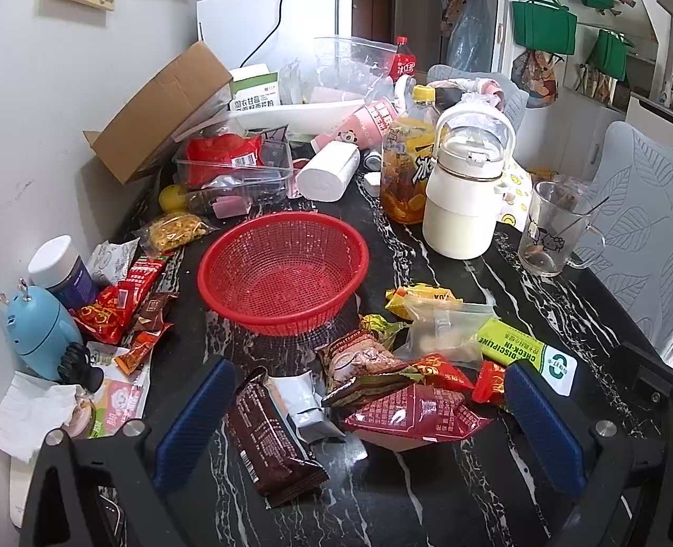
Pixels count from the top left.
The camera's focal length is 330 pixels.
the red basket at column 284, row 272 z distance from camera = 40.2 cm
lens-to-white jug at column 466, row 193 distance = 33.8 cm
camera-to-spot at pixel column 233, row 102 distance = 64.3 cm
